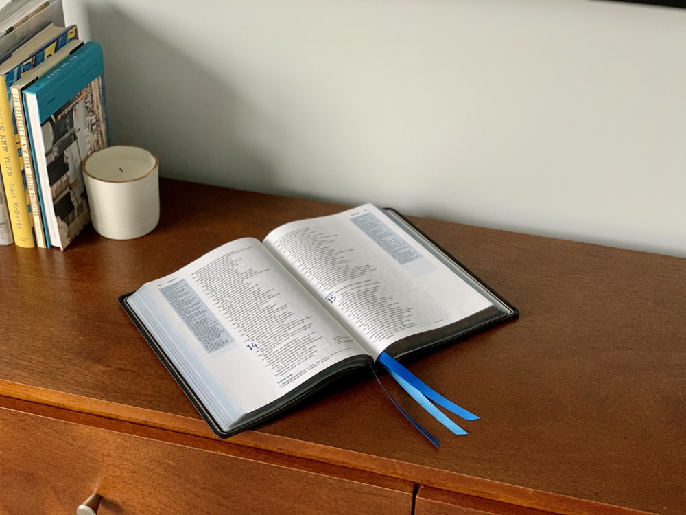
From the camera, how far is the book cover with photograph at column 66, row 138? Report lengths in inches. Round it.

42 in

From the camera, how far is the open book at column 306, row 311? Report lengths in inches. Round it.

39 in

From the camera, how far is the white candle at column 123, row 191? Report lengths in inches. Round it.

42 in

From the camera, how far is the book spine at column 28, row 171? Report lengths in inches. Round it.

41 in

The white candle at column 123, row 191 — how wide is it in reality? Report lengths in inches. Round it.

3 in

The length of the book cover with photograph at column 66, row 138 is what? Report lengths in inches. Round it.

7 in

